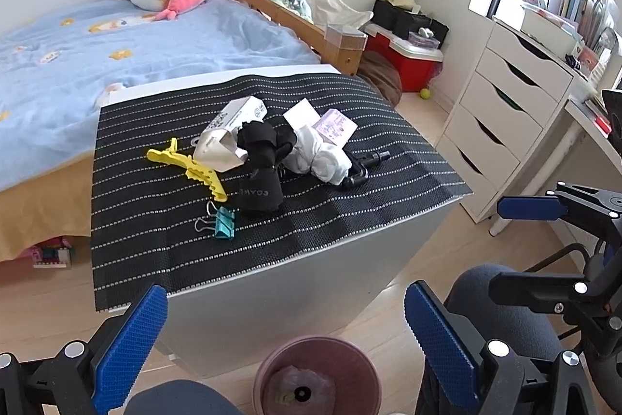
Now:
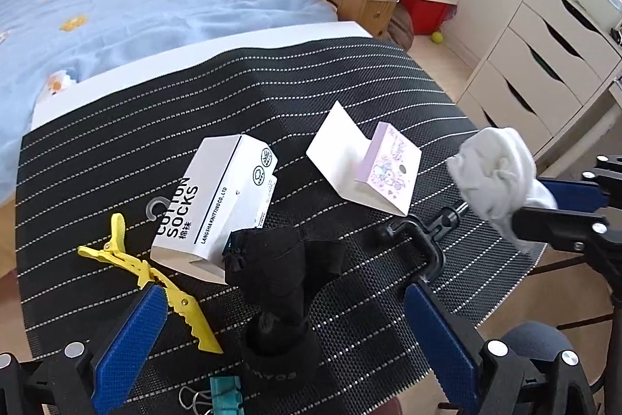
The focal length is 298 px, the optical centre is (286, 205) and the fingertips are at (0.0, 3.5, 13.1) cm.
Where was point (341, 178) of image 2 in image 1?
[301, 129]
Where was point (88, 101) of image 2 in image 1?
[149, 94]
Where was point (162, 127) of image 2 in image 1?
[199, 109]
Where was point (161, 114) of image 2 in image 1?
[199, 104]
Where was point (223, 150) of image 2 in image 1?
[239, 103]
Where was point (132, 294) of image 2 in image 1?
[180, 176]
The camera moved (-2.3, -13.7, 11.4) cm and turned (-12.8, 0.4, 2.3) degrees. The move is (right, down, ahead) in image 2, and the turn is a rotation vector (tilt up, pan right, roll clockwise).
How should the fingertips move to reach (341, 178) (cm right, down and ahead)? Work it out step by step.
In image 1: (301, 129)
Lens distortion: small
With the camera's turn undone = (301, 129) rotated by (12.8, -0.4, -2.3) degrees = (295, 52)
Disparity in y = 52 - 178 = -126 px
Pixels from centre = 52 - 205 = -153 px
Depth = (focal length * move down - pixels from centre * move ahead) / disparity = (298 * (-13.7) - (-153) * 11.4) / (-126) = (-4082.6 - (-1744.2)) / (-126) = -2338.4 / (-126) = 18.6 cm
Right of the camera = (x - centre x) * depth / focal length = (341 - 286) * 18.6 / 298 = 3.4 cm
Down from the camera = (y - centre y) * depth / focal length = (178 - 205) * 18.6 / 298 = -1.7 cm
From the fingertips = (right, down, depth) - fingertips = (3.4, -1.7, 18.6) - (0.0, 3.5, 13.1) = (3.4, -5.2, 5.5) cm
If I closed now, would that point be between the fingertips? no
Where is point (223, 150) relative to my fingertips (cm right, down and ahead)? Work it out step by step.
In image 1: (239, 103)
Lens distortion: too large to triangulate
Estimated depth: about 14.1 cm
Right of the camera: about -3.1 cm
Down from the camera: about -2.7 cm
From the fingertips = (right, down, depth) - fingertips = (-3.1, -2.7, 14.1) - (0.0, 3.5, 13.1) = (-3.1, -6.2, 1.0) cm
If I closed now, would that point be between the fingertips? no
